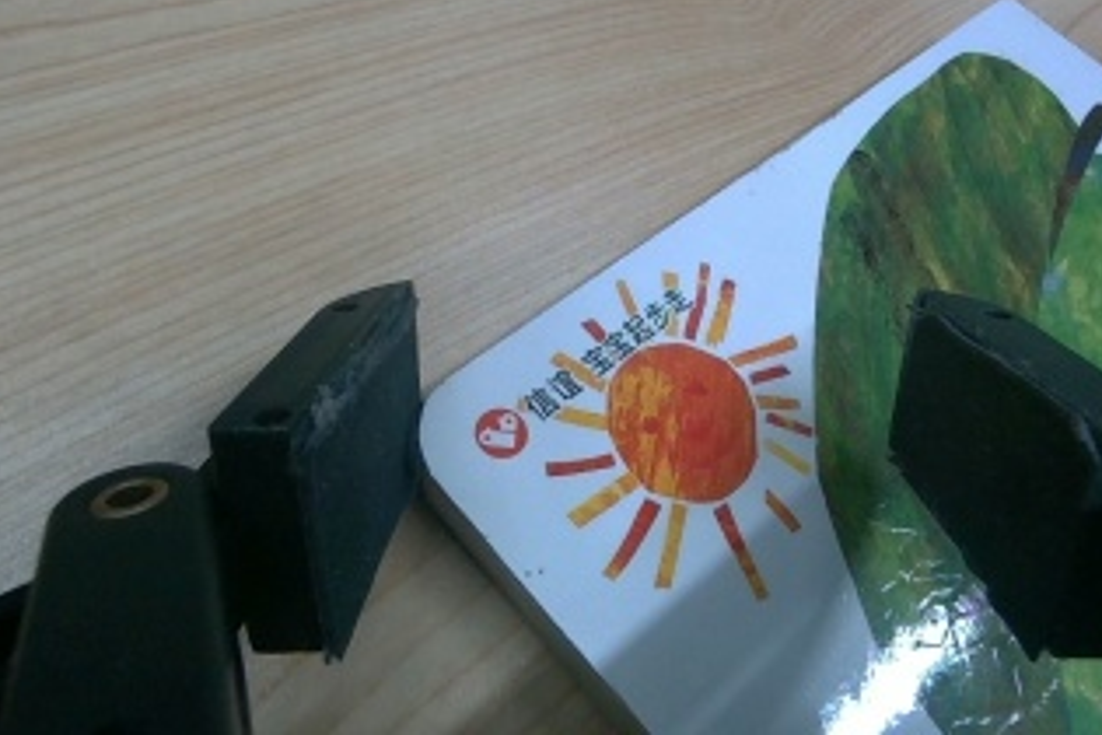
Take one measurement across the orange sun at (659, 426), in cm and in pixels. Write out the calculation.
Actual size ≈ 3.5 cm
Opposite edges: (560, 420), (808, 437)
Size in pixels = √((808 - 560)² + (437 - 420)²) = 249 px
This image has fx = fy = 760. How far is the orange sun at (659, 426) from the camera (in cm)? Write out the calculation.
Depth = focal length · actual size / size in pixels = 760 · 3.5 / 249 = 10.7 cm
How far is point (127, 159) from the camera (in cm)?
11.7
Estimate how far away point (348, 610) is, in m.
0.072
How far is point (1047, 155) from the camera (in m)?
0.152
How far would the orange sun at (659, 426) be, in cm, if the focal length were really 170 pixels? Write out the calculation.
Depth = focal length · actual size / size in pixels = 170 · 3.5 / 249 = 2.4 cm
